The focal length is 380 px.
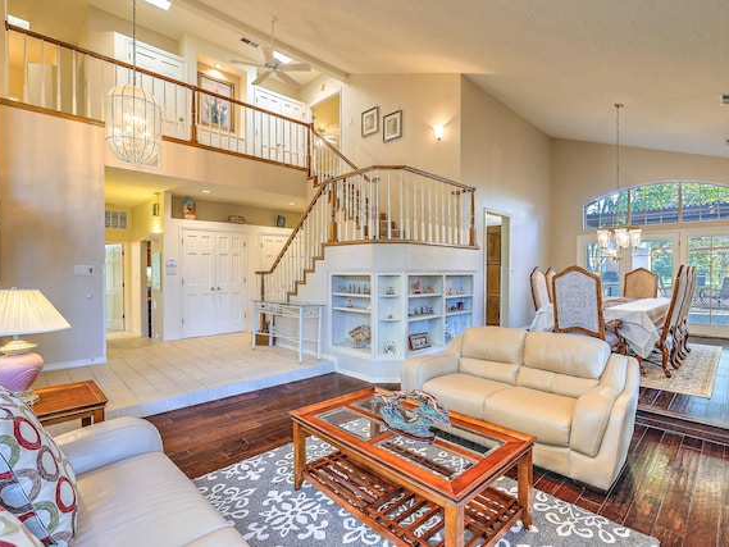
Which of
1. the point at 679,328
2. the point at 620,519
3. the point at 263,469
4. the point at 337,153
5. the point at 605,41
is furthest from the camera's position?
the point at 337,153

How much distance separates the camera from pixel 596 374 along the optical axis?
268cm

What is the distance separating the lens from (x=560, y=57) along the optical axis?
13.5 ft

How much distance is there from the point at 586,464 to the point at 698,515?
0.58m

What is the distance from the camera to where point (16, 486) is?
47.2 inches

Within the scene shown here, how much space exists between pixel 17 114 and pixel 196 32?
159 inches

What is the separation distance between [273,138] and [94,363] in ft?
17.2

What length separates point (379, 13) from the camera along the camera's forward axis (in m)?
4.47

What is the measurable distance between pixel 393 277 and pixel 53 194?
4.29 metres

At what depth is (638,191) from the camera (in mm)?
7314

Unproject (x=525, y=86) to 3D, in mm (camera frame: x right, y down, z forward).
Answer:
(2382, -2753, 5503)

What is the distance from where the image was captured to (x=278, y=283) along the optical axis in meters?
6.24

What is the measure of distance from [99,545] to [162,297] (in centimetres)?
601

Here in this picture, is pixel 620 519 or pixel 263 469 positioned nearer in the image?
pixel 620 519

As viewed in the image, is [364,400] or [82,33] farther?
[82,33]

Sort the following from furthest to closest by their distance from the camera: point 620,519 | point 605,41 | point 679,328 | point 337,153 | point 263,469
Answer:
1. point 337,153
2. point 679,328
3. point 605,41
4. point 263,469
5. point 620,519

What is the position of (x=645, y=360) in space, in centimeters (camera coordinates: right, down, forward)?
(382, 119, 502)

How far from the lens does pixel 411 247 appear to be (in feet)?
15.6

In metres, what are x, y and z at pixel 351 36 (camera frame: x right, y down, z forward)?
(-0.17, -3.40, 5.47)

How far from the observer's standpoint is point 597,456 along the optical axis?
7.30ft

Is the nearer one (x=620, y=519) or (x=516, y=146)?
(x=620, y=519)

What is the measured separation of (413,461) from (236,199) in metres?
6.41

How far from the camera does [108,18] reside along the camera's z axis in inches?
264
